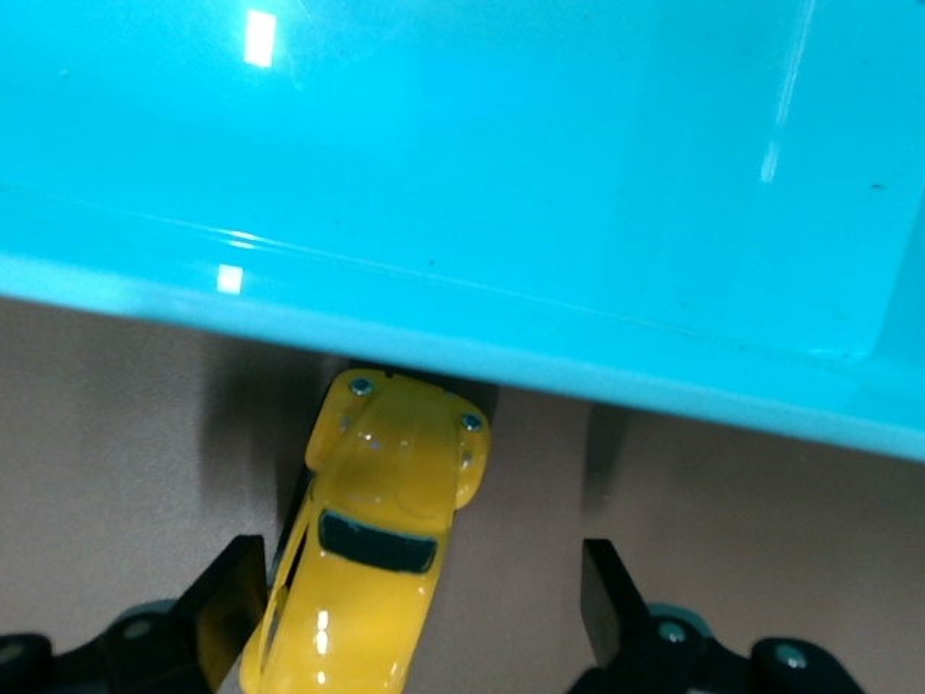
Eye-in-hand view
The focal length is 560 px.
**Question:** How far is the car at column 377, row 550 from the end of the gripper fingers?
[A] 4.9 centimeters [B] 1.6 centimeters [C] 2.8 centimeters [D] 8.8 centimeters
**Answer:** C

